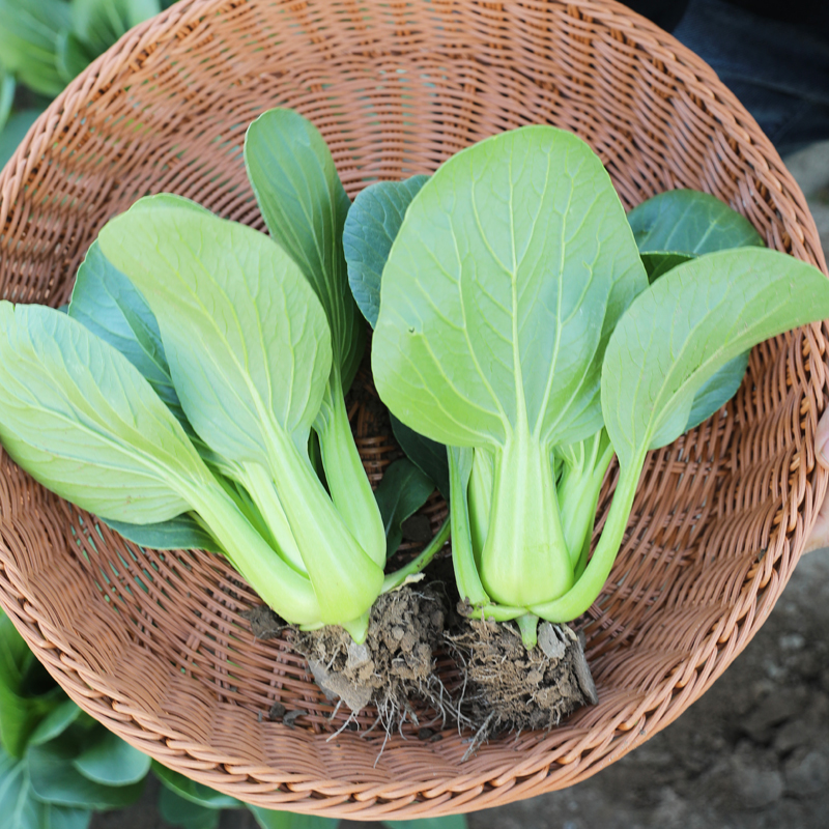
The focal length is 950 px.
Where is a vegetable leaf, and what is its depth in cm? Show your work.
Pixel: (506, 291)
Endpoints: (456, 444), (559, 130)
Apparent size = √((559 - 456)² + (444 - 130)²) = 330 px
Physical size ≈ 12.6 cm
Distance = focal length · physical size / apparent size = 950 · 12.6 / 330 = 36.3 cm
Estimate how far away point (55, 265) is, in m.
0.484
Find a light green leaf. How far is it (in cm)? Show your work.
Pixel: (248, 375)
Endpoints: (151, 198), (356, 615)
Apparent size = √((356 - 151)² + (615 - 198)²) = 465 px
Physical size ≈ 18.8 cm
Distance = focal length · physical size / apparent size = 950 · 18.8 / 465 = 38.4 cm
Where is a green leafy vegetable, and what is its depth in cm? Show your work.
Pixel: (322, 261)
Endpoints: (282, 109), (372, 560)
Apparent size = √((372 - 282)² + (560 - 109)²) = 460 px
Physical size ≈ 20.5 cm
Distance = focal length · physical size / apparent size = 950 · 20.5 / 460 = 42.3 cm
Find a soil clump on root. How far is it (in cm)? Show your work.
Pixel: (384, 658)
Endpoints: (318, 683), (442, 635)
Apparent size = √((442 - 318)² + (683 - 635)²) = 133 px
Physical size ≈ 6.0 cm
Distance = focal length · physical size / apparent size = 950 · 6.0 / 133 = 42.9 cm
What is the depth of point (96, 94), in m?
0.466
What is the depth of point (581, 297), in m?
0.374
